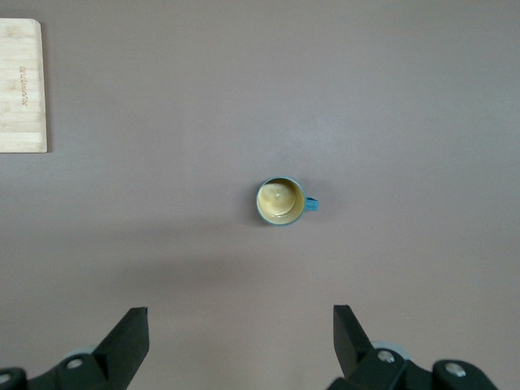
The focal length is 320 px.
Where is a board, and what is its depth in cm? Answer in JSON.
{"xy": [22, 89], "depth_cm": 57.4}
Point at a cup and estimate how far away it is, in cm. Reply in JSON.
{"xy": [282, 201], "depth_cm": 60.9}
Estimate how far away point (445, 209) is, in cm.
62.0
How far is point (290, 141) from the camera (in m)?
0.60
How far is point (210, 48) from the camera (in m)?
0.59
